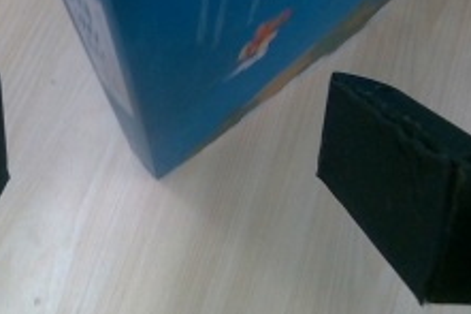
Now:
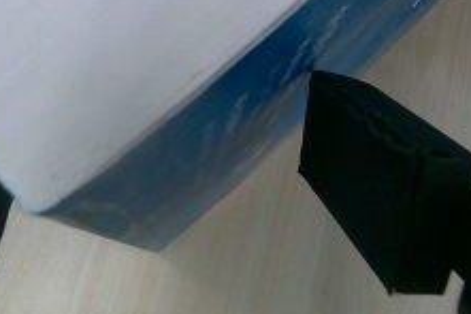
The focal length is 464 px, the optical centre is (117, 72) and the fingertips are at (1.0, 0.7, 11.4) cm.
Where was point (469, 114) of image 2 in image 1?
out of view
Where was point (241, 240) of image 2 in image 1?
[243, 173]
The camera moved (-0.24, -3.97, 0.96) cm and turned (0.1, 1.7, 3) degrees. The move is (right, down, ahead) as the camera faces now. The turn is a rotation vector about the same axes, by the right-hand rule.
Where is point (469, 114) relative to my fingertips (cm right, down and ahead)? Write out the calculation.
Match in image 1: out of view, so can't triangulate
Estimated depth ≈ 27.8 cm
Right of the camera ≈ 21.3 cm
Down from the camera ≈ 2.5 cm
Offset = (right, down, depth) − fingertips = (21.3, 2.5, 27.8) − (1.0, 0.7, 11.4) = (20.3, 1.8, 16.4) cm
Between the fingers? no
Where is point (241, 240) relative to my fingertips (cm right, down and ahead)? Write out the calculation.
Match in image 1: (243, 173)
Lens distortion: small
With the camera's turn undone = (243, 173) rotated by (-0.1, -1.7, -3) degrees = (233, 167)
Shift in y = 167 − 240 = -73 px
Pixels from centre = 167 − 72 = 95 px
Depth = (focal length × move down − pixels from centre × move ahead) / shift = (464 × (-3.97) − 95 × 0.96) / (-73) = (-1842.08 − 91.2) / (-73) = -1933.28 / (-73) = 26.5 cm
Right of the camera = (x − centre x) × depth / focal length = (241 − 117) × 26.5 / 464 = 7.1 cm
Down from the camera = (y − centre y) × depth / focal length = (240 − 72) × 26.5 / 464 = 9.6 cm
Offset = (right, down, depth) − fingertips = (7.1, 9.6, 26.5) − (1.0, 0.7, 11.4) = (6.1, 8.9, 15.1) cm
Between the fingers? no
